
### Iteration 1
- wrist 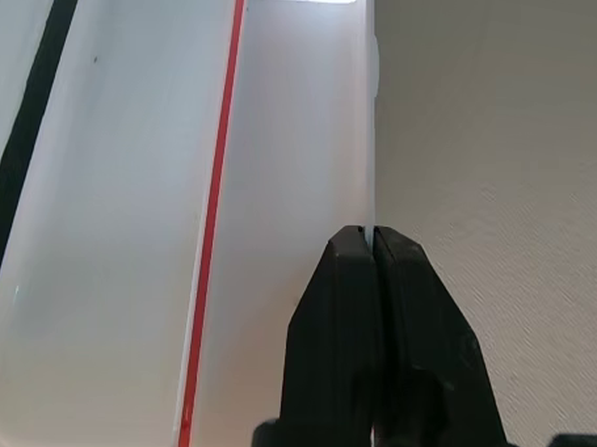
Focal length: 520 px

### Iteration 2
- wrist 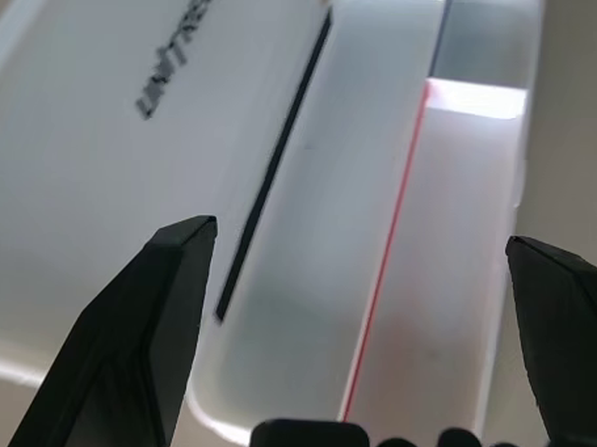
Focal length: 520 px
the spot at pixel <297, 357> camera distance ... 166 mm
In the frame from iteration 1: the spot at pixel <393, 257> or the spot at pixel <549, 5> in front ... The spot at pixel <393, 257>
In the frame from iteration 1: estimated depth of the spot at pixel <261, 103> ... 156 mm
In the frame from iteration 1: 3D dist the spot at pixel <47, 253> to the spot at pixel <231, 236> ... 46 mm
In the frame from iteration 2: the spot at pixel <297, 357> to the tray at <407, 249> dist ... 51 mm
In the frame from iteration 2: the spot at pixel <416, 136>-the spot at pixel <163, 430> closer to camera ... The spot at pixel <163, 430>
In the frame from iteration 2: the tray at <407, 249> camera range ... 175 mm
